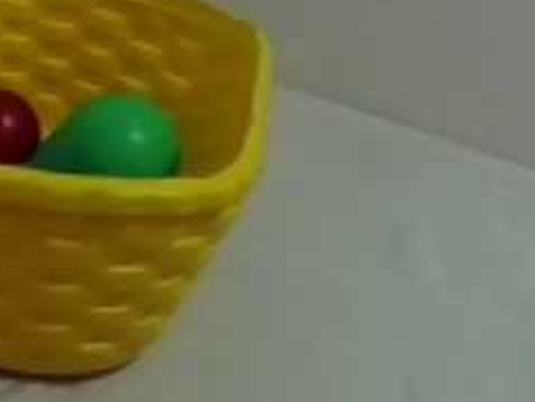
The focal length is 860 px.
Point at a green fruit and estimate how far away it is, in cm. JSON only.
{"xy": [116, 141], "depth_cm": 42.1}
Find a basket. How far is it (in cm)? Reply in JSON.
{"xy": [32, 265], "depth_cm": 31.4}
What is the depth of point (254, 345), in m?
0.419
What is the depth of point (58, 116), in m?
0.483
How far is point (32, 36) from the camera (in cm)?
46.9
